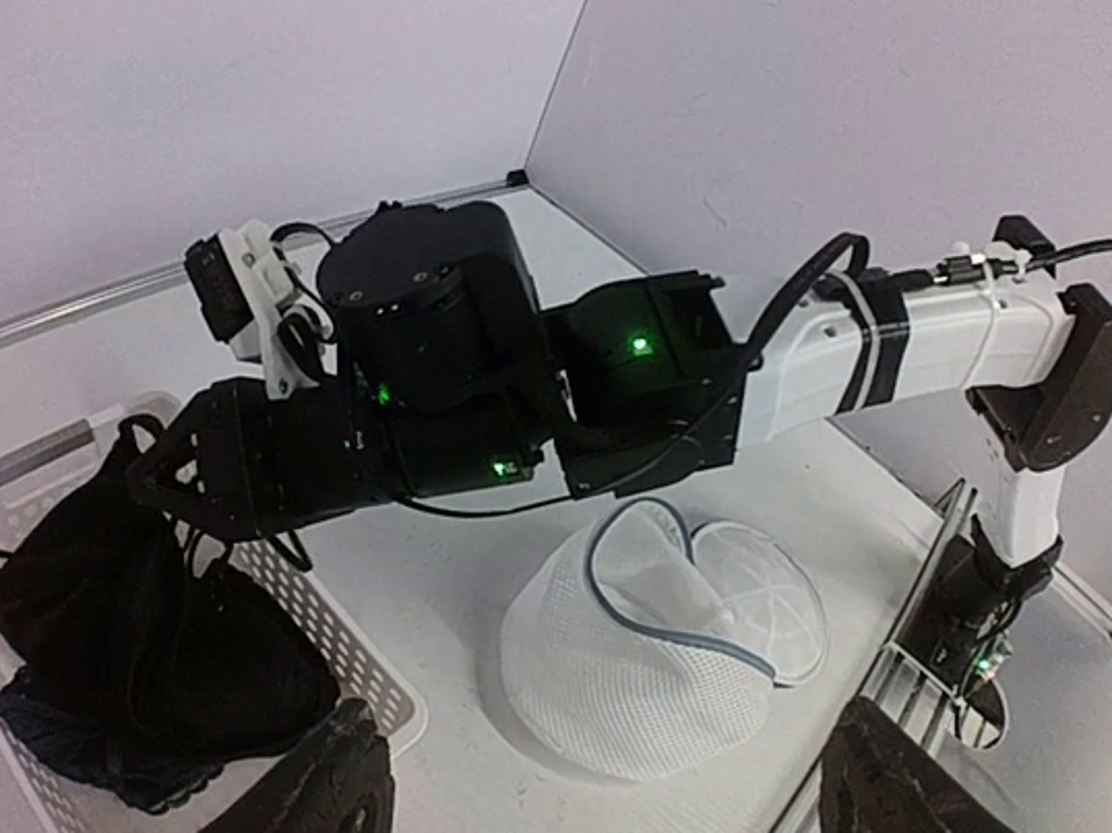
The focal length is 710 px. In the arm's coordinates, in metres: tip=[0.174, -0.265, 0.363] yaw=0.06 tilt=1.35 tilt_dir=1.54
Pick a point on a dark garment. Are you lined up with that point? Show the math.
Dark garment: pixel (151, 780)
Spot straight below the gripper: below the picture
Gap right in the picture ≈ -0.142 m
Gap up in the picture ≈ 0.041 m
Picture right, in the arm's axes = (cos(yaw), sin(yaw)) = (cos(0.06), sin(0.06)) = (0.998, 0.060)
Picture up, in the arm's axes = (-sin(yaw), cos(yaw)) = (-0.060, 0.998)
Move = gap right * picture right + gap up * picture up = -0.142 * (0.998, 0.060) + 0.041 * (-0.060, 0.998) = (-0.144, 0.032) m
Goal = tip + move = (0.174, -0.265) + (-0.144, 0.032) = (0.030, -0.233) m
Length of the move = sqrt((-0.144)^2 + 0.032^2) = 0.148 m
Lined up (within 0.02 m)? 0.148 >= 0.02, so no
